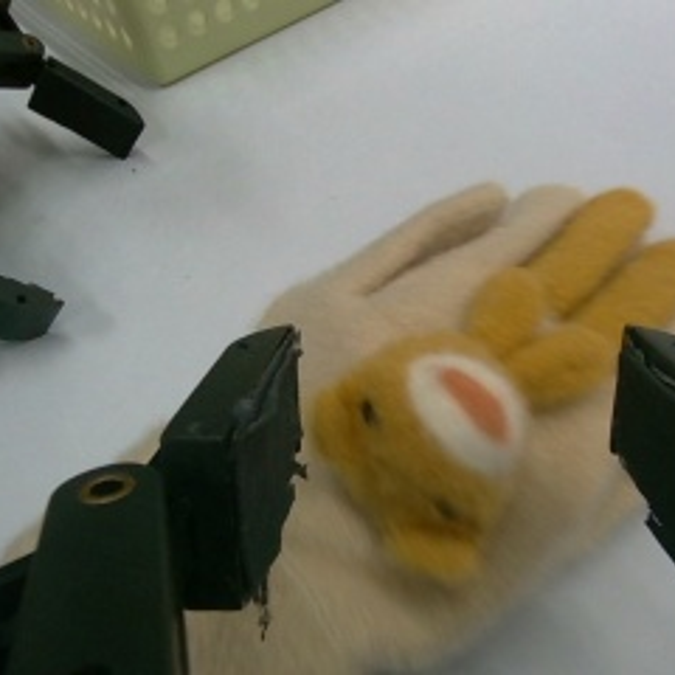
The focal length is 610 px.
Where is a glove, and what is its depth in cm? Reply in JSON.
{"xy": [468, 485], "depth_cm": 13.2}
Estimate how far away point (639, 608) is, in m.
0.15
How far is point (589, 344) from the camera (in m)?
0.16
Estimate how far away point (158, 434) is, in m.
0.18
